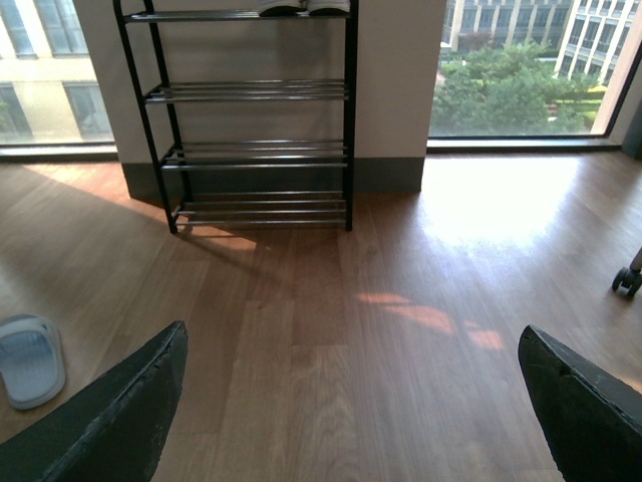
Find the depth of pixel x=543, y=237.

1.078 m

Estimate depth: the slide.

0.718 m

